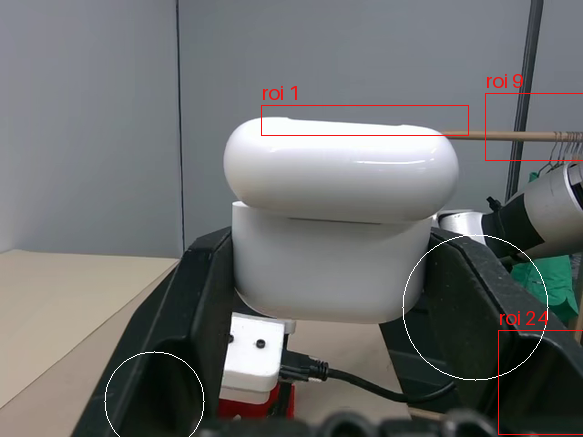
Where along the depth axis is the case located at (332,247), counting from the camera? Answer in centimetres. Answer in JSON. {"answer_cm": 8.6}
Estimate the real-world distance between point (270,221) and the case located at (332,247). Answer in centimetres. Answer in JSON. {"answer_cm": 1.6}
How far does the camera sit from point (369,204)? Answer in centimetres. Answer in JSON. {"answer_cm": 7.4}
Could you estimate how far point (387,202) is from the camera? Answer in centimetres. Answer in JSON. {"answer_cm": 7.4}
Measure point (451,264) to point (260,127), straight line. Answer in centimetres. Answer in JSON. {"answer_cm": 5.1}
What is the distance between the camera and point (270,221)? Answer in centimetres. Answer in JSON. {"answer_cm": 8.6}
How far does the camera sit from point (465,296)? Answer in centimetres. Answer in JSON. {"answer_cm": 7.0}
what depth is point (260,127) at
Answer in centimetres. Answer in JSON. {"answer_cm": 7.7}
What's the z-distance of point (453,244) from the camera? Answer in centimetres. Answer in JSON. {"answer_cm": 8.1}
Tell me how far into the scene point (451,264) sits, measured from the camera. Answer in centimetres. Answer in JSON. {"answer_cm": 7.9}
